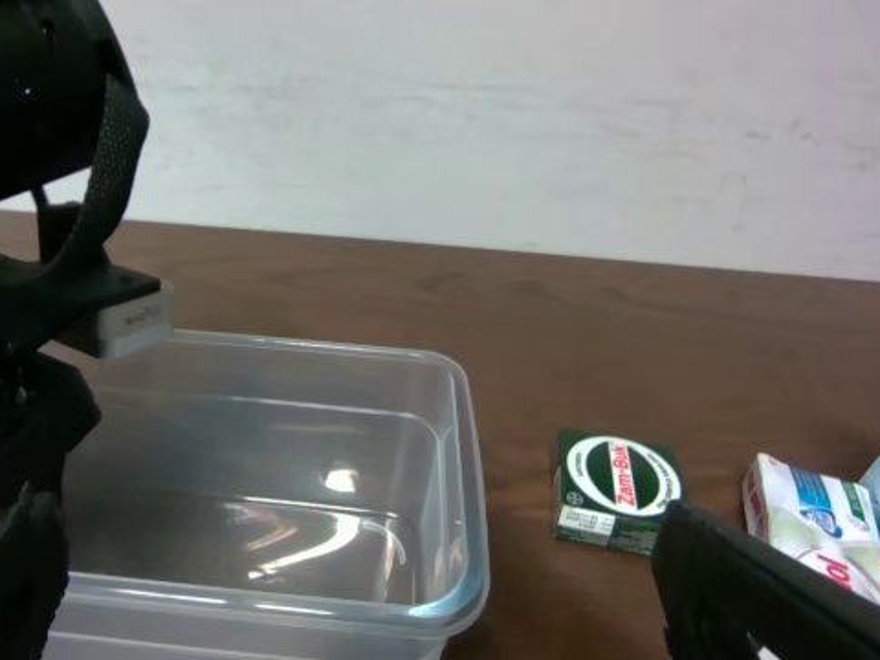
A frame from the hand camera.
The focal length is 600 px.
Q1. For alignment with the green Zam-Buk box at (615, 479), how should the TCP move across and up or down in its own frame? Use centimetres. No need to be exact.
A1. You'd move 13 cm right and 12 cm down.

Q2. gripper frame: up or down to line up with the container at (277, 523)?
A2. You'd move down.

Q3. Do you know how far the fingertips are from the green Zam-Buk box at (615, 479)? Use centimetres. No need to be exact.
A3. I'd put it at 25 cm.

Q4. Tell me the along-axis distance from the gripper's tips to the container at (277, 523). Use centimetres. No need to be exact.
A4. The container at (277, 523): 16 cm.

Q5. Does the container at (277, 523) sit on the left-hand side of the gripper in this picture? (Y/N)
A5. Y

